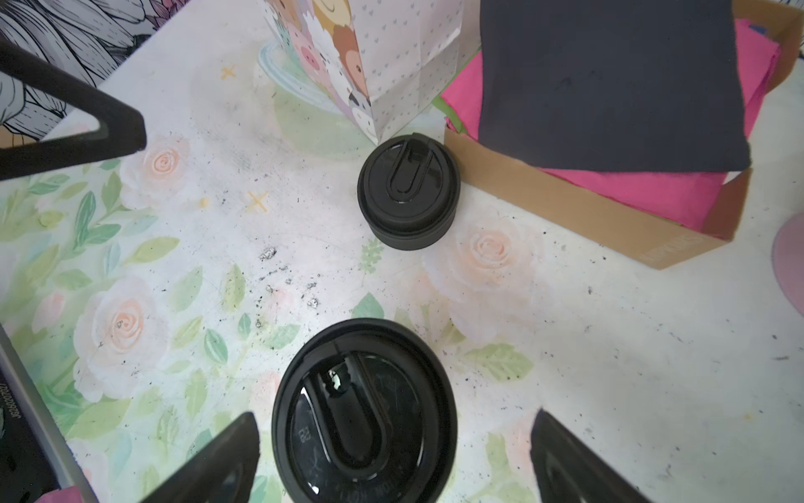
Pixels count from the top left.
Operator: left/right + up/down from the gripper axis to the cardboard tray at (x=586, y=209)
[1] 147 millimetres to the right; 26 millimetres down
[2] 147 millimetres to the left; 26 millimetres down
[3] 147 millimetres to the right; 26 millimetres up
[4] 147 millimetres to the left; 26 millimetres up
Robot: 3
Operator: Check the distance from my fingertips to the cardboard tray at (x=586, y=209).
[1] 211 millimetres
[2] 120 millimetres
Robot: 1
